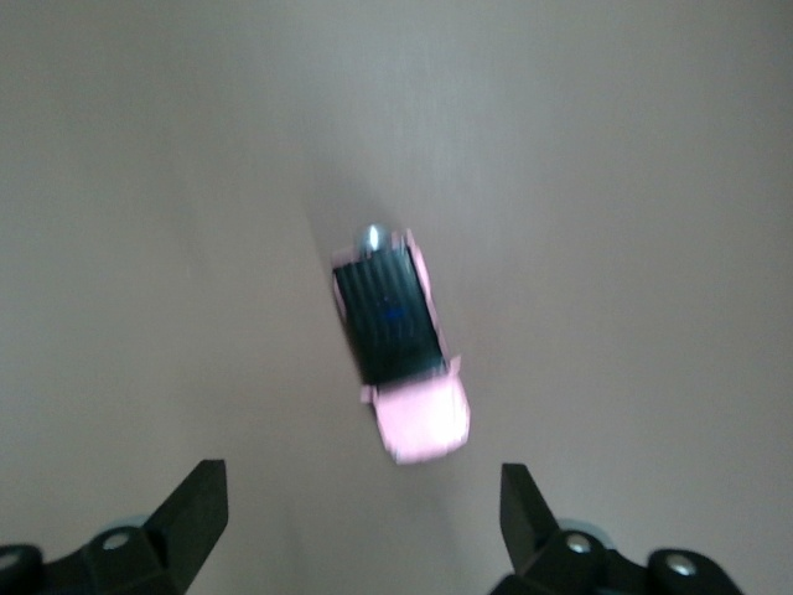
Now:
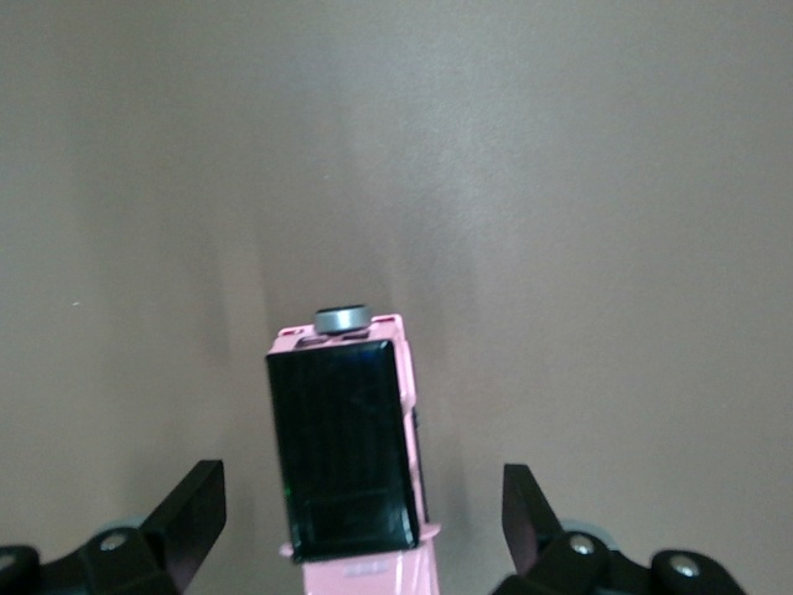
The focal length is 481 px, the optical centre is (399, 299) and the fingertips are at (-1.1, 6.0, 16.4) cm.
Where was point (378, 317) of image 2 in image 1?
[396, 232]
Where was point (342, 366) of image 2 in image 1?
[381, 265]
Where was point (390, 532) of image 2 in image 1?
[428, 364]
